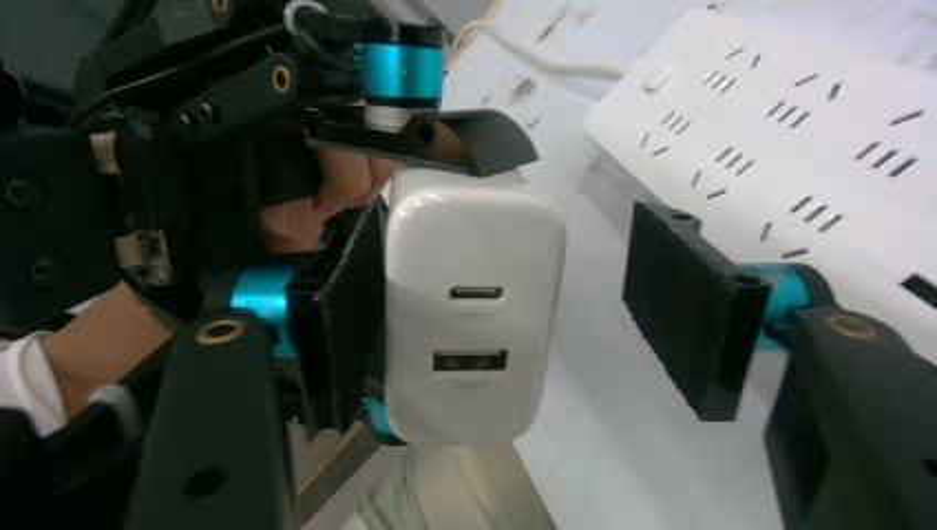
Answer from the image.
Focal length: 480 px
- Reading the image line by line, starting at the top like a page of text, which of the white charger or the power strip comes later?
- The white charger
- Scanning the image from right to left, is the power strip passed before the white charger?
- Yes
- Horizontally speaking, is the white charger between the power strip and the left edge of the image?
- Yes
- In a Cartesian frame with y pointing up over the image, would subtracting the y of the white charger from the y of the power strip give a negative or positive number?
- Positive
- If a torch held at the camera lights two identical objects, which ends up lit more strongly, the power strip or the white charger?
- The white charger
